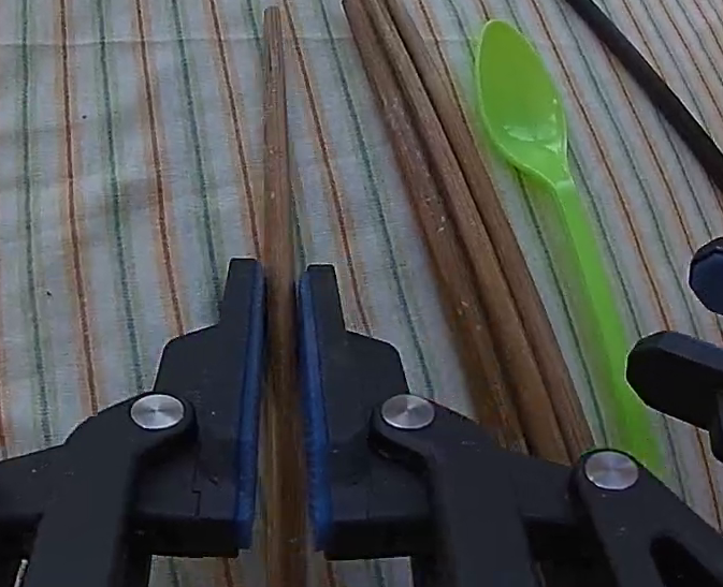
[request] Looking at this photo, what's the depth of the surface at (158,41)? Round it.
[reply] 5 inches.
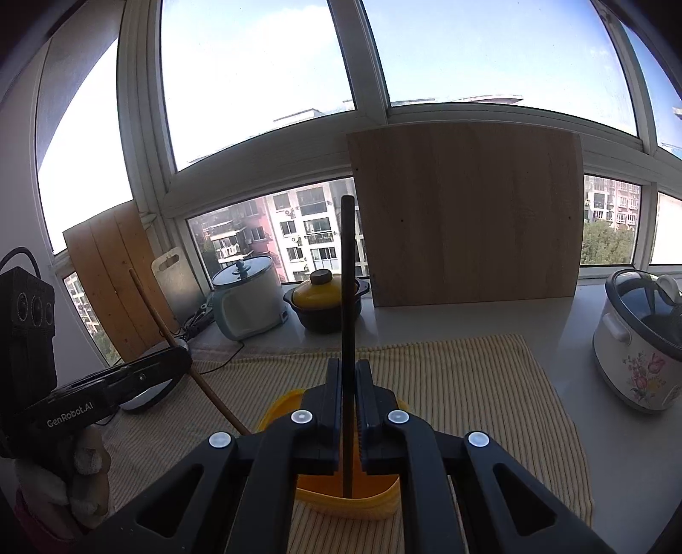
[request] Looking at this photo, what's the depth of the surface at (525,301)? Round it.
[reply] 21 inches.
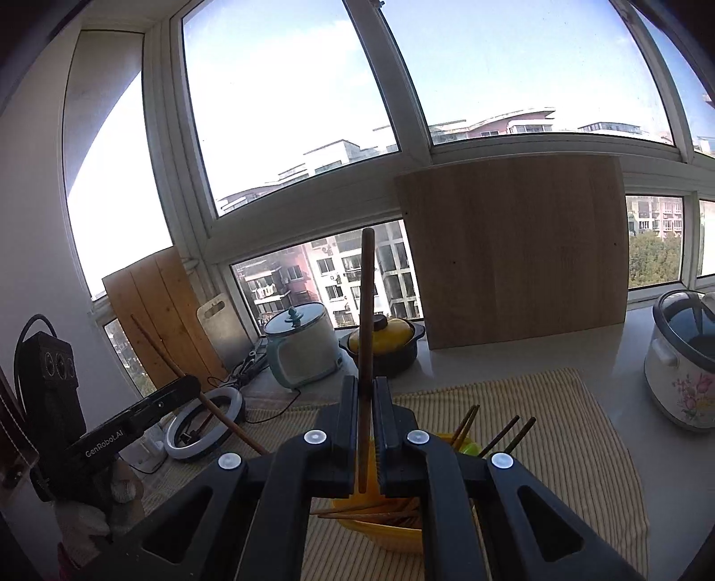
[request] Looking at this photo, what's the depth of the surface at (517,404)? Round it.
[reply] 16 inches.
